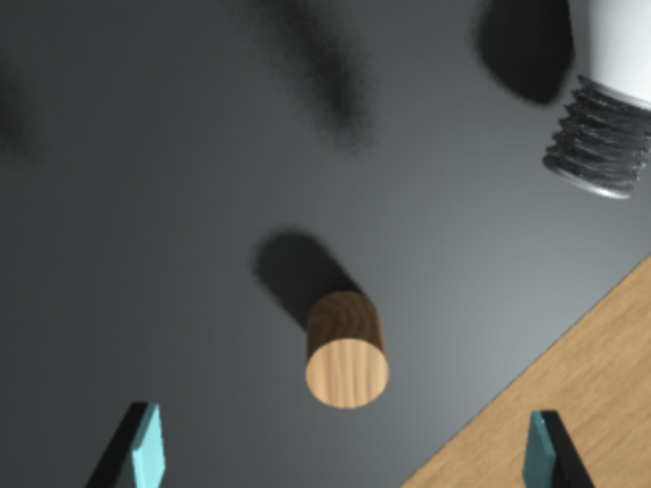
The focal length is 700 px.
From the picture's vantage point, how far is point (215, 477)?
0.266m

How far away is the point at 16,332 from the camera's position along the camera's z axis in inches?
9.38

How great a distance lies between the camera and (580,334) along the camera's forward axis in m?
1.324

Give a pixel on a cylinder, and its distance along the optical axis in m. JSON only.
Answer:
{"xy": [346, 350], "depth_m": 0.210}

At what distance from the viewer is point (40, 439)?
0.844 ft

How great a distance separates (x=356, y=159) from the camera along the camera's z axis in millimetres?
214
